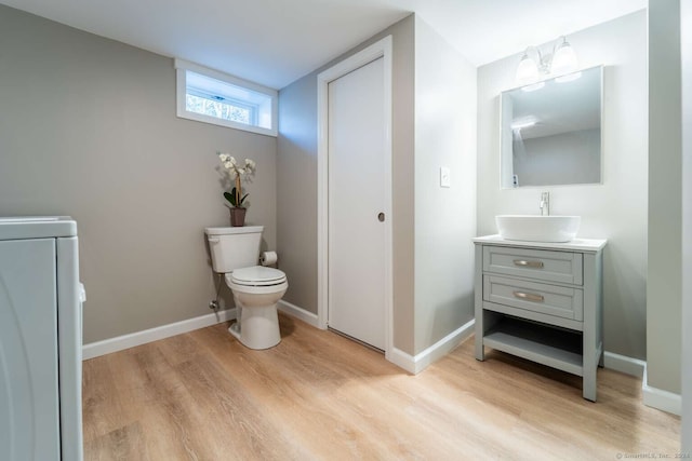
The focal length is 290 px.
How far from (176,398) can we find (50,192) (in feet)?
4.56

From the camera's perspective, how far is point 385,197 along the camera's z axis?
1.79m

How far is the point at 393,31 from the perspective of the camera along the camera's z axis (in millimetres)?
1712

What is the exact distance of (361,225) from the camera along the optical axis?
202cm

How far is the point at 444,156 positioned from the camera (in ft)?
6.20

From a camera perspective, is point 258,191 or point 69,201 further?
point 258,191

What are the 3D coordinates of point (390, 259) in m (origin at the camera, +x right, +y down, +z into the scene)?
(0.28, 0.18, 1.78)

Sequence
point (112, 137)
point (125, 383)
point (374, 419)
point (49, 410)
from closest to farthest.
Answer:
point (49, 410)
point (374, 419)
point (125, 383)
point (112, 137)

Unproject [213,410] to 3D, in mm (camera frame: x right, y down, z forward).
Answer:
(-619, 844, 1343)

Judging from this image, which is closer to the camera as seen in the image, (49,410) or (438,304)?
(49,410)

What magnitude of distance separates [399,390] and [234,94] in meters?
2.56

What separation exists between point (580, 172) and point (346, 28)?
1.69 metres

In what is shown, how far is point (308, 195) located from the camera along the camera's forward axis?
234 centimetres

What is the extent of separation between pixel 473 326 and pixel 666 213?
131 cm

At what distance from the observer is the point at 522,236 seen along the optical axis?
5.38ft

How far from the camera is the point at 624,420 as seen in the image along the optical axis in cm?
127

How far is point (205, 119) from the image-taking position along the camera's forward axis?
7.25ft

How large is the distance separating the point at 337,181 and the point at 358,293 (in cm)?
84

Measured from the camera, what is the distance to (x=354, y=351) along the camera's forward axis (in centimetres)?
193

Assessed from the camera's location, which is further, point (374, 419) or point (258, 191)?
point (258, 191)

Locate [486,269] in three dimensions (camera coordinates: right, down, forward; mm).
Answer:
(849, 236, 1743)

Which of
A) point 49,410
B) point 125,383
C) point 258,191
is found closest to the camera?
point 49,410

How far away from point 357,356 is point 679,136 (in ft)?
6.48
